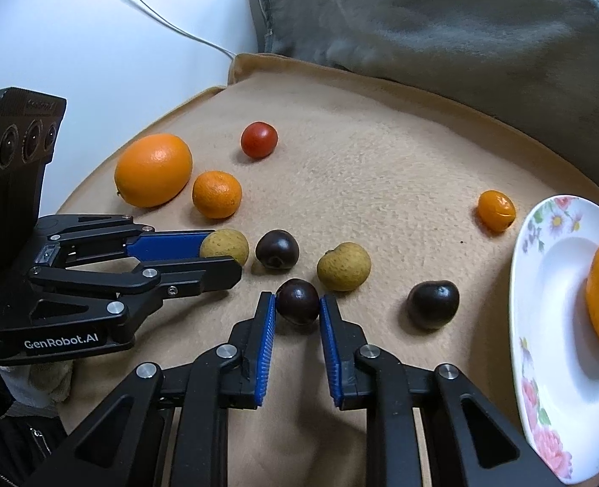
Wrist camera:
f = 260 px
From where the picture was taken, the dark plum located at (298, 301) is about 115 mm away.
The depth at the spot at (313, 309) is 117 mm.
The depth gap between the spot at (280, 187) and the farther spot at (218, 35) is 87 mm.
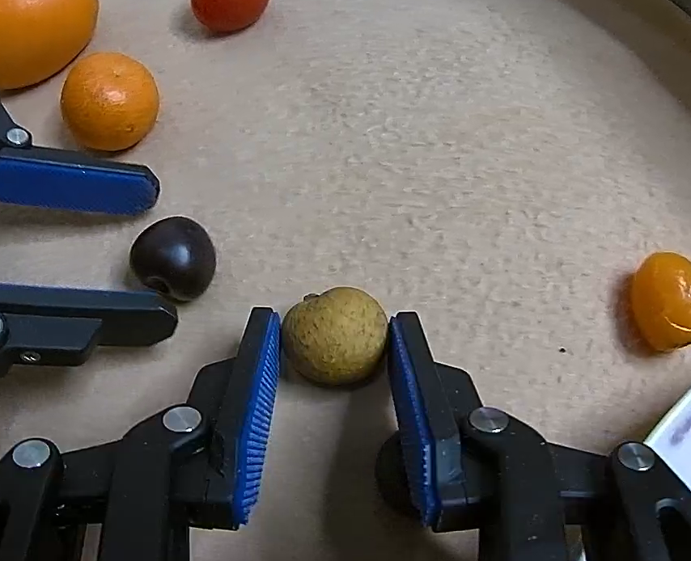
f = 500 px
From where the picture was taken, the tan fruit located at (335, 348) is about 113 mm away.
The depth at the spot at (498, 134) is 153 mm.
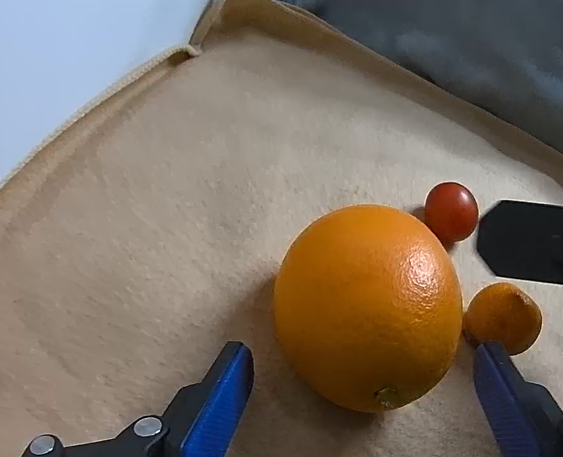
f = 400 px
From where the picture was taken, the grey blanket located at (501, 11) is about 239 mm away.
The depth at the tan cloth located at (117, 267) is 139 mm.
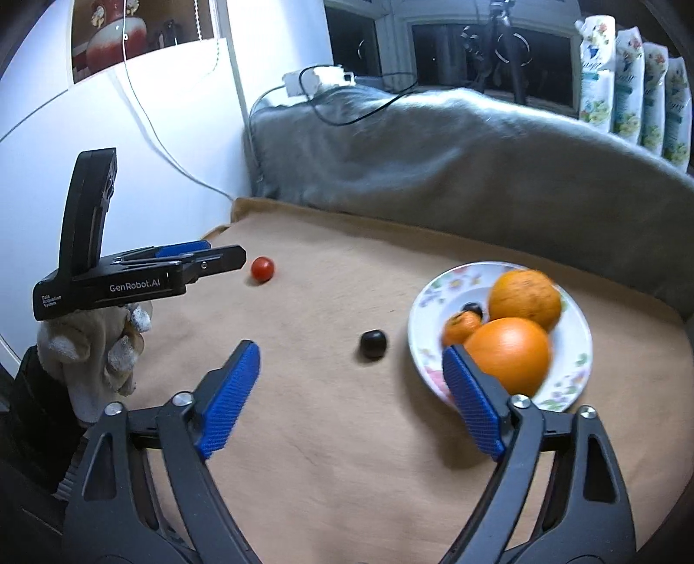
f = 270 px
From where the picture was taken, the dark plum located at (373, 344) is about 225 mm away.
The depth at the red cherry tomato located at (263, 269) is 331 mm.
